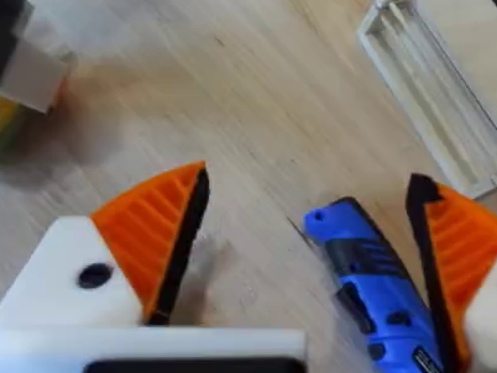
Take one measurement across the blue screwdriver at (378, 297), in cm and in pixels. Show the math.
True span ≈ 4.7 cm
Opposite edges: (350, 314), (411, 279)
Span in the image = √((411 − 350)² + (314 − 279)²) = 70 px
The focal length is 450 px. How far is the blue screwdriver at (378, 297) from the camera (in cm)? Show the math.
Depth = focal length × true span / span in the image = 450 × 4.7 / 70 = 30.2 cm
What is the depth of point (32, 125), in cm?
31.5
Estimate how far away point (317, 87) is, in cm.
39.0
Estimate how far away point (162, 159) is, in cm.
32.9
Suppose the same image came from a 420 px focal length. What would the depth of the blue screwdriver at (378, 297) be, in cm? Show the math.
Depth = focal length × true span / span in the image = 420 × 4.7 / 70 = 28.2 cm
